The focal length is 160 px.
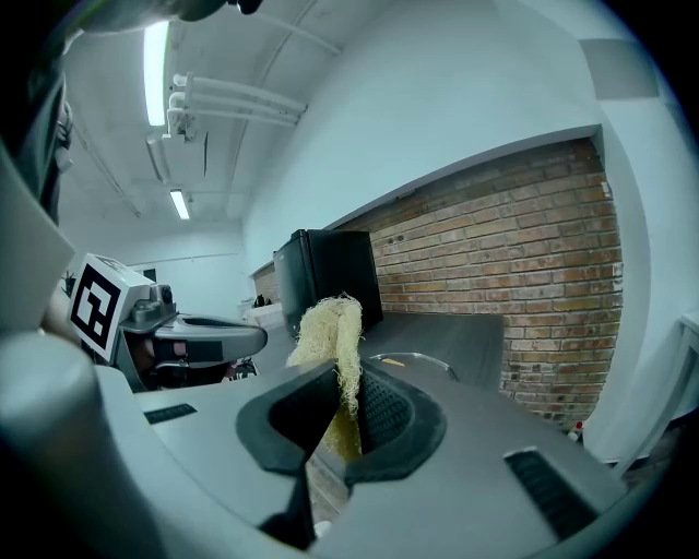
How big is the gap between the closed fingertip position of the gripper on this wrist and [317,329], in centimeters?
2.6

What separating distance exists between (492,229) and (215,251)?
15.389ft

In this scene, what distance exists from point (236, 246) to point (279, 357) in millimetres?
4053

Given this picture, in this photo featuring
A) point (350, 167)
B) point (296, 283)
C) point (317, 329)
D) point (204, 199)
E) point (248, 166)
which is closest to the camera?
point (317, 329)

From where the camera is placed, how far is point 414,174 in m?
0.661

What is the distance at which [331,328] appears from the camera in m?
0.119

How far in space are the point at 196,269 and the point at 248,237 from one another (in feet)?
4.864

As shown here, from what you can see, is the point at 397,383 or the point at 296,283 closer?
the point at 397,383

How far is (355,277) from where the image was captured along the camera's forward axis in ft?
2.403

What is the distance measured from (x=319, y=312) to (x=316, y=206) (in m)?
1.312

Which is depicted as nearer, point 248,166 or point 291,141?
point 291,141

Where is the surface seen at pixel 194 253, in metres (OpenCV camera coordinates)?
(-3.557, -0.523, 2.990)

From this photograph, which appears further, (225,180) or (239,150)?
(225,180)

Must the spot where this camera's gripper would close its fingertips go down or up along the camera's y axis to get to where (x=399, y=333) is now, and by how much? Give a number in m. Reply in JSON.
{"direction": "down", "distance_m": 0.193}

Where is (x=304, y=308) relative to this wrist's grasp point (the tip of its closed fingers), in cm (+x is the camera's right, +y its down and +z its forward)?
(-17.1, 7.6, 53.6)

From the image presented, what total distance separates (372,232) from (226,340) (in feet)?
3.415

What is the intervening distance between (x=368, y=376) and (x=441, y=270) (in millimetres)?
829

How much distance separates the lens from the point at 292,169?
1526mm

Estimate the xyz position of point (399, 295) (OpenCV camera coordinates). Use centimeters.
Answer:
(30.8, 11.6, 97.9)

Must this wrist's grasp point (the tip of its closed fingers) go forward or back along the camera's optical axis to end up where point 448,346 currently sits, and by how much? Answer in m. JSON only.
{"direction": "forward", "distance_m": 0.366}

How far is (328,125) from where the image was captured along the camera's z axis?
103.9 centimetres

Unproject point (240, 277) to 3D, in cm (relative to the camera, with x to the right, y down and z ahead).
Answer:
(-265.3, 3.7, 364.9)

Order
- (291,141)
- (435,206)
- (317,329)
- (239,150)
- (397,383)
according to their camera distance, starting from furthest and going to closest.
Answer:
(239,150), (291,141), (435,206), (317,329), (397,383)

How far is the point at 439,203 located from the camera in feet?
2.377

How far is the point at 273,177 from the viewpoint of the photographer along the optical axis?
1.939 meters

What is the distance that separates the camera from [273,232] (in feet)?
6.745

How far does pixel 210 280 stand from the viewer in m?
3.184
